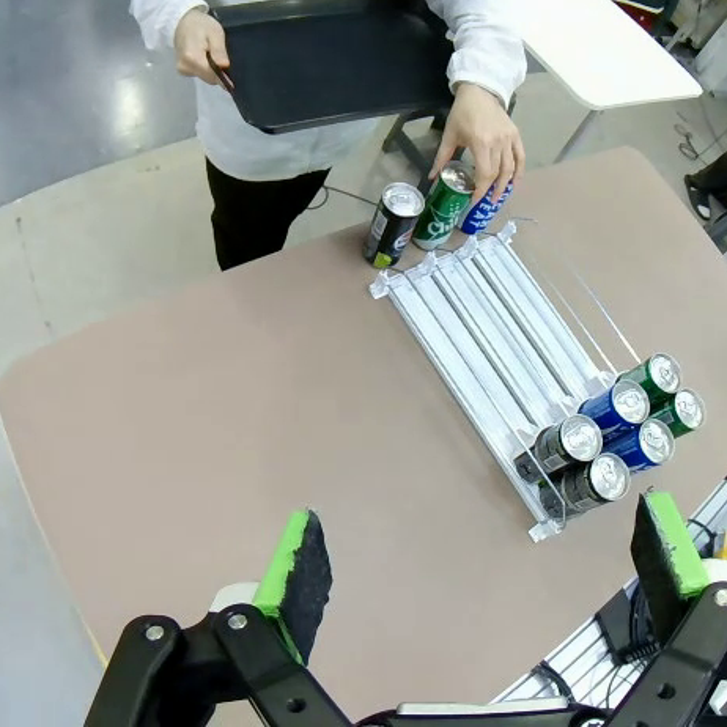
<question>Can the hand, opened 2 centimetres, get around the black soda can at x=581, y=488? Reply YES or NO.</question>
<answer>NO</answer>
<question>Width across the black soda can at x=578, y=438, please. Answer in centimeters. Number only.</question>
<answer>4.6</answer>
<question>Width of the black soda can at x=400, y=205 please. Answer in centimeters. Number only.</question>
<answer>4.8</answer>
